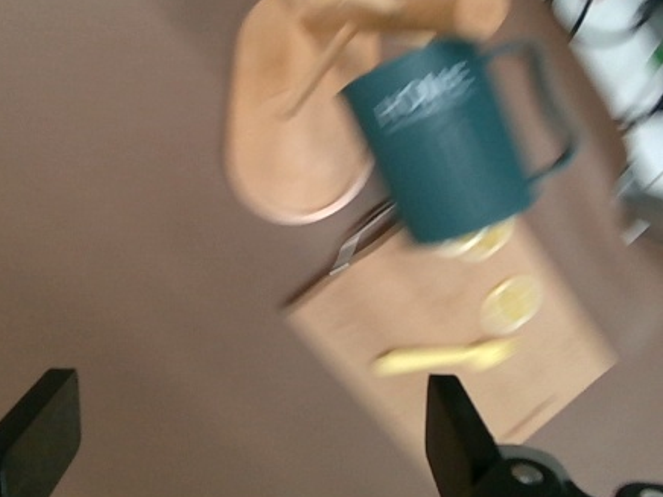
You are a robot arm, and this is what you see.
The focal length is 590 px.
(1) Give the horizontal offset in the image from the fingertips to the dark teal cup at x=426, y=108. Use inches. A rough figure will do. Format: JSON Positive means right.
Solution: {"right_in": 3}
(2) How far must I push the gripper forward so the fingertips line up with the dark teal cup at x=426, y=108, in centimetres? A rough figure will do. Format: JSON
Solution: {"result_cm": 13}
